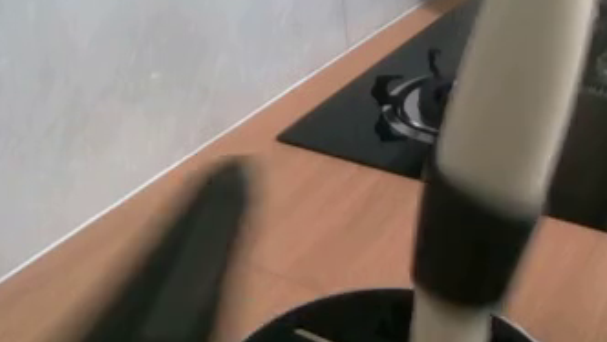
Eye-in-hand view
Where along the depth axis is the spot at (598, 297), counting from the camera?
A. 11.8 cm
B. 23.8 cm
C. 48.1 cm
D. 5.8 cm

C

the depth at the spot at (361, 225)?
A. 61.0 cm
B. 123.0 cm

A

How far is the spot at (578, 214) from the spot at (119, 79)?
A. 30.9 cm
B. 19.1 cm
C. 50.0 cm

C

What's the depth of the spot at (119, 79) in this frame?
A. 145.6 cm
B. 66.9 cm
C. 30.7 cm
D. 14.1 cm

B

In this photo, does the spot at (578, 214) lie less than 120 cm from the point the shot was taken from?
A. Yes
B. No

A

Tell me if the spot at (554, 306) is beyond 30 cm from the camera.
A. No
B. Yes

B

